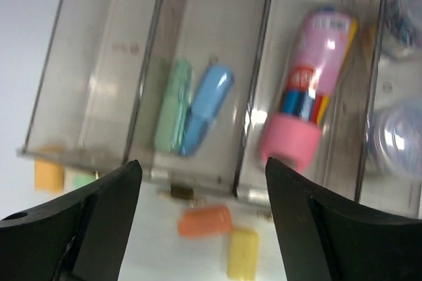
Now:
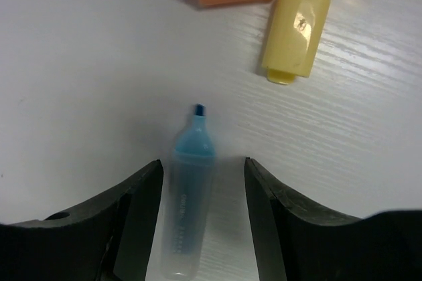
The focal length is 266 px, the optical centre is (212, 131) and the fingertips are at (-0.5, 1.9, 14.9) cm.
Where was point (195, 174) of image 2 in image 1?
out of view
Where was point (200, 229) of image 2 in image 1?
out of view
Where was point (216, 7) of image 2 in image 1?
[196, 237]
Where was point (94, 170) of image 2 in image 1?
out of view
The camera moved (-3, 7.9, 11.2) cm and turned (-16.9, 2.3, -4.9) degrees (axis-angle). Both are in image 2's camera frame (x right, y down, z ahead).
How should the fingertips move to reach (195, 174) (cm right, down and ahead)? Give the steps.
Same point in image 1: out of view, so can't triangulate
Depth by eye ≈ 14.7 cm
Right of the camera = (x - centre x) * depth / focal length = (195 - 212) * 14.7 / 266 = -0.9 cm
Down from the camera = (y - centre y) * depth / focal length = (174 - 131) * 14.7 / 266 = 2.4 cm
Offset = (right, down, depth) - fingertips = (-0.9, 2.4, 14.7) - (-0.5, 1.9, 14.9) = (-0.4, 0.5, -0.2) cm
Is that point where the fingertips would close? yes
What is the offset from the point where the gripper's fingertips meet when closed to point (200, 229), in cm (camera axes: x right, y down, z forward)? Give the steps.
Same point in image 1: out of view, so can't triangulate
Depth by eye ≈ 15.5 cm
Right of the camera = (x - centre x) * depth / focal length = (200 - 212) * 15.5 / 266 = -0.7 cm
Down from the camera = (y - centre y) * depth / focal length = (229 - 131) * 15.5 / 266 = 5.7 cm
Offset = (right, down, depth) - fingertips = (-0.7, 5.7, 15.5) - (-0.5, 1.9, 14.9) = (-0.2, 3.8, 0.6) cm
Is that point where the fingertips would close? no
